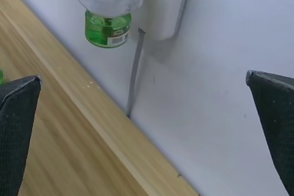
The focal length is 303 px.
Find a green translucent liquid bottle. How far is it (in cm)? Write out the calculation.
Pixel: (106, 30)
Opposite edges: (85, 28), (128, 31)
Size in the image = sqrt((128 - 85)^2 + (31 - 28)^2) = 43 px
True size: about 3.9 cm
Distance = focal length * true size / size in the image = 303 * 3.9 / 43 = 27.5 cm
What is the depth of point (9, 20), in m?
0.66
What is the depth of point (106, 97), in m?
0.51
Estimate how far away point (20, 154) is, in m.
0.08
